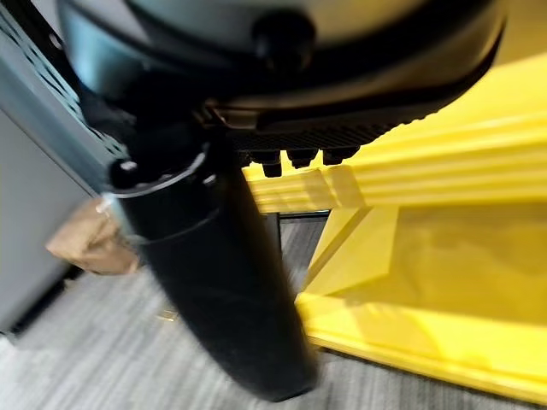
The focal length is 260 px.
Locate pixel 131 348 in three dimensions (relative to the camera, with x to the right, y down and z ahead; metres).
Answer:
(-0.565, 0.538, 1.003)

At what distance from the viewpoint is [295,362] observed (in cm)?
9.6

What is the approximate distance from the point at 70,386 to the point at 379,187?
140.5 centimetres

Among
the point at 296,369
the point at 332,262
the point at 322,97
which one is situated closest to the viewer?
the point at 322,97

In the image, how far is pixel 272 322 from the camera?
8.3cm

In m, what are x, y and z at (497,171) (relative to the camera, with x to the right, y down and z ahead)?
(0.141, -0.026, 0.163)

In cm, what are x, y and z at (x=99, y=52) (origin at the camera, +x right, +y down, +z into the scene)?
(-3.3, -3.0, 4.8)

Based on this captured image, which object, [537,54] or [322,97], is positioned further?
[537,54]

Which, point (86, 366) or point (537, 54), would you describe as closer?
point (537, 54)

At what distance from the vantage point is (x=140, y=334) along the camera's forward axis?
40.80 inches

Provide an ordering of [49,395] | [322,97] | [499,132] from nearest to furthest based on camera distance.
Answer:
[322,97], [499,132], [49,395]

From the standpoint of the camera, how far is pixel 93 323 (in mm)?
1243

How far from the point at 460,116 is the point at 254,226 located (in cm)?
18.1

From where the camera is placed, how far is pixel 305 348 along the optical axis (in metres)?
0.097

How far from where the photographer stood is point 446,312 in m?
0.437

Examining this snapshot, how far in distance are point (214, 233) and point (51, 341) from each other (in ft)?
5.948

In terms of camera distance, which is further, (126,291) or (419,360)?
(126,291)

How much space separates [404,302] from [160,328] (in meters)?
0.918

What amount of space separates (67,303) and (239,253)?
194.9 centimetres

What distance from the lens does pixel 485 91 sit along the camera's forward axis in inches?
7.21

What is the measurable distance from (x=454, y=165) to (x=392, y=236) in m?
0.447

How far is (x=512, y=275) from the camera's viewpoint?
0.426 m

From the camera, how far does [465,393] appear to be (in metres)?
0.496
